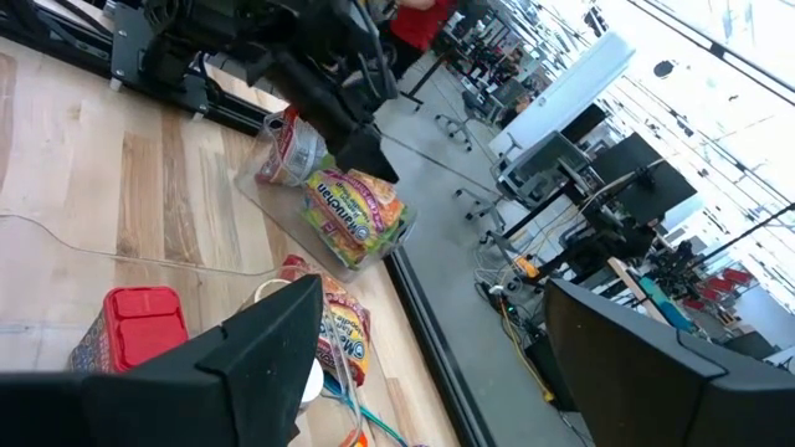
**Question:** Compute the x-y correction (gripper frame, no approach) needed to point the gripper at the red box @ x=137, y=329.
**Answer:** left: 7.3 in, down: 4.1 in

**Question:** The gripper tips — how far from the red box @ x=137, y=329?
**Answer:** about 9.9 in

